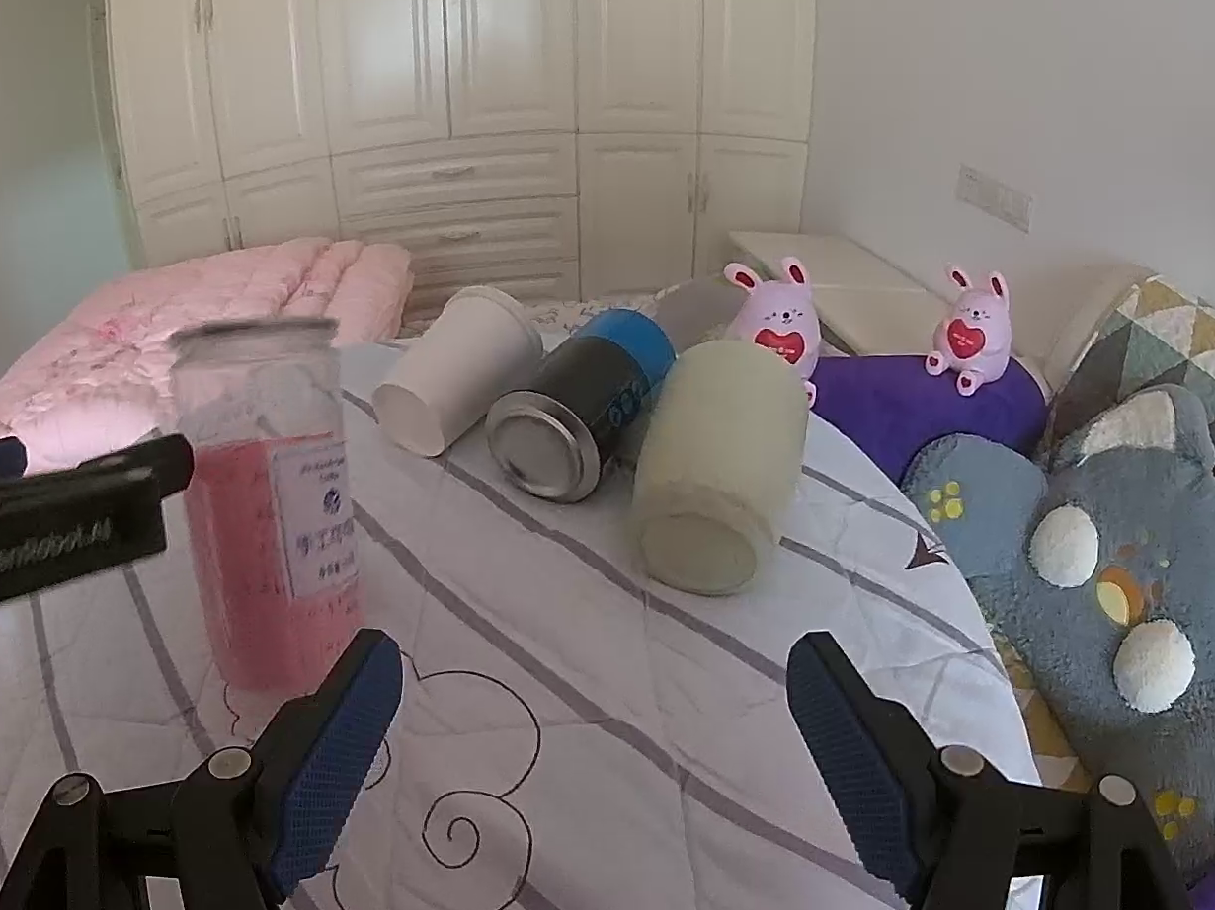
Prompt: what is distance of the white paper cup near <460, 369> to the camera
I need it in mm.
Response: 329 mm.

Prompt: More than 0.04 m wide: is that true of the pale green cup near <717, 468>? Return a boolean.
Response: True

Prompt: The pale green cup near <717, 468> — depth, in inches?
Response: 9.2 in.

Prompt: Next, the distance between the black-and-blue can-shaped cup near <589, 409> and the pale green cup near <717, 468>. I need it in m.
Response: 0.077 m.

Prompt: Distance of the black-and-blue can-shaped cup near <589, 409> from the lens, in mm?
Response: 284 mm.

